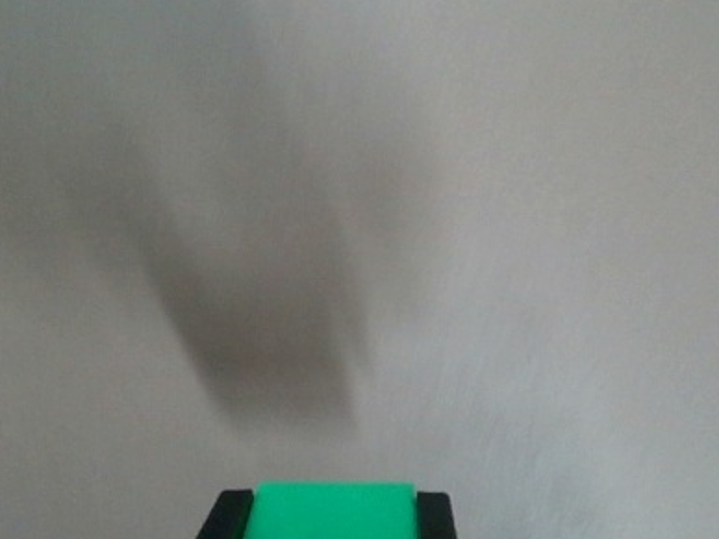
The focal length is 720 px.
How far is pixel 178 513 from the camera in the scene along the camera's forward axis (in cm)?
20.5

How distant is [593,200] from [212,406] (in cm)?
11.7

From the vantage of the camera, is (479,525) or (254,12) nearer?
(254,12)

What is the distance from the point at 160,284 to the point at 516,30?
11.3 cm

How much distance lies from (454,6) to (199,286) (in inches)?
3.82

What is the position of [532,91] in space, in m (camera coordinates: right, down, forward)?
(0.044, -0.045, 0.182)

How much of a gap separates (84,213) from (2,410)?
0.061 m

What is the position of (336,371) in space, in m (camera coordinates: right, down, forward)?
(-0.006, 0.028, 0.196)

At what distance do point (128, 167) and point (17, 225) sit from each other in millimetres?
34

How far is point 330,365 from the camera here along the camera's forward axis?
196 millimetres

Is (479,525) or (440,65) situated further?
(479,525)

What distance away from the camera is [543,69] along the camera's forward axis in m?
0.181

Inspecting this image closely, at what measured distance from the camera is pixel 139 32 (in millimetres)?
182

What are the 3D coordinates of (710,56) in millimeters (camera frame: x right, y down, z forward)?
(89, -54, 180)

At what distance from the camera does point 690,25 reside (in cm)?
17.8

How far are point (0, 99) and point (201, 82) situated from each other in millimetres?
51

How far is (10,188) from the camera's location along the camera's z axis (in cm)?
18.9

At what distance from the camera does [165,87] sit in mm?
184

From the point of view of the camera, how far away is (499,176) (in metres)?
0.186

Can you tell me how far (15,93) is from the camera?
18.5cm
